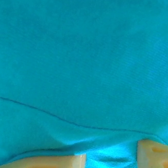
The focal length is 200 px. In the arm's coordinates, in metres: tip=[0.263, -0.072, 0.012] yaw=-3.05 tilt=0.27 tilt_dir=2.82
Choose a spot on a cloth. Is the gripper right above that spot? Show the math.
Cloth: at (93, 44)
Spot straight below the gripper: (108, 151)
Gap right in the image ~ -0.005 m
Gap up in the image ~ 0.054 m
Image right, in the arm's axes = (cos(yaw), sin(yaw)) = (cos(-3.05), sin(-3.05)) = (-0.996, -0.091)
Image up, in the arm's axes = (-sin(yaw), cos(yaw)) = (0.091, -0.996)
Move = gap right * image right + gap up * image up = -0.005 * (-0.996, -0.091) + 0.054 * (0.091, -0.996) = (0.010, -0.053) m
New position = tip + move = (0.263, -0.072) + (0.010, -0.053) = (0.273, -0.125) m
Length of the move = sqrt(0.010**2 + (-0.053)**2) = 0.054 m
Lined up (within 0.02 m)? 0.054 >= 0.02, so no
